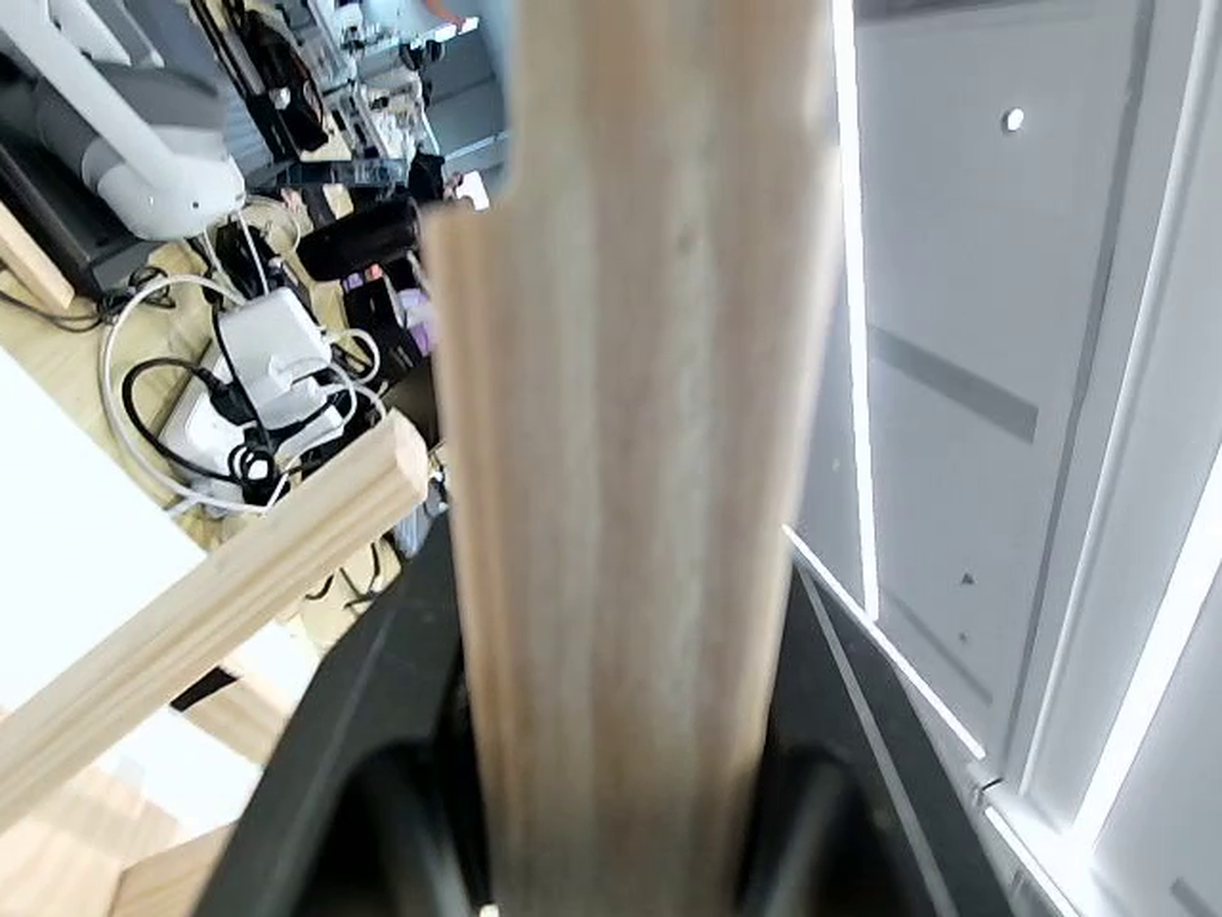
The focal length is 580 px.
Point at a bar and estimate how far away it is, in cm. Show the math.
Position in the image: (631, 480)
Opposite edges: (451, 458), (802, 458)
Apparent size = 802 − 451 = 351 px
Physical size ≈ 3.3 cm
Distance = focal length × physical size ÷ apparent size = 580 × 3.3 ÷ 351 = 5.5 cm
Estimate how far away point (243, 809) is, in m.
0.05
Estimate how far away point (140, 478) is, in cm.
41.5
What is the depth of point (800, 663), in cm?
6.1
